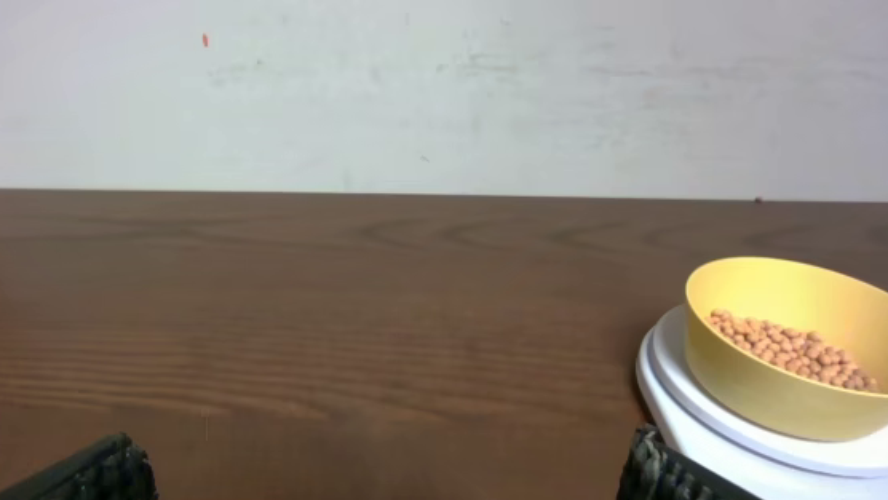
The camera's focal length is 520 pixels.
Is 420 mm more than the distance from the fingertips to the scale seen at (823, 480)? Return a boolean.
=> true
If you want to line up with the bowl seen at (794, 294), is it a left or a right move?
=> My answer: right.
Tell me the along-axis distance from the gripper's tips to the bowl. Use mm.
=> That'd be 210 mm.
